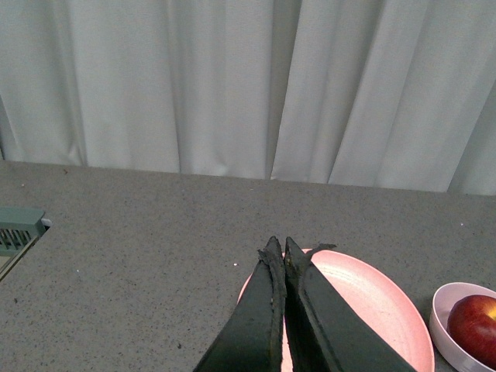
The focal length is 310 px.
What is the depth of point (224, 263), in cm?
47.3
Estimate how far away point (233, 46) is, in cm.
54.0
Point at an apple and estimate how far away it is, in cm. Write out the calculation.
Position in the image: (473, 315)
Endpoints: (471, 295), (471, 355)
Size in the image = 355 - 295 = 60 px
Real size ≈ 6.4 cm
Distance = focal length · real size / size in the image = 310 · 6.4 / 60 = 33.1 cm
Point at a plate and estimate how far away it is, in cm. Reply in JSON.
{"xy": [376, 298], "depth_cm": 41.8}
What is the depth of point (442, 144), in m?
0.625
